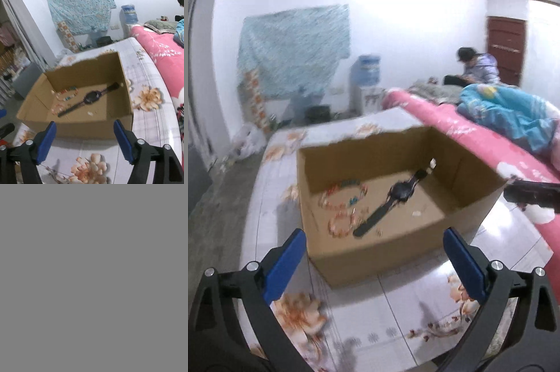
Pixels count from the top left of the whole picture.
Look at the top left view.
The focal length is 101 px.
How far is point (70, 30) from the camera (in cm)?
183.2
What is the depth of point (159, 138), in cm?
16.3
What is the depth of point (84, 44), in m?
2.047
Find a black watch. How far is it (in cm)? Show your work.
Position in the image: (90, 98)
Opposite edges: (58, 117), (117, 82)
Span in pixels = sqrt((117 - 58)**2 + (117 - 82)**2) = 69 px
Real span ~ 24.0 cm
Distance from the camera = focal length * real span / span in pixels = 101 * 24.0 / 69 = 35.1 cm
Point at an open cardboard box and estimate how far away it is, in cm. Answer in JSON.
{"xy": [78, 129], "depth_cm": 19.3}
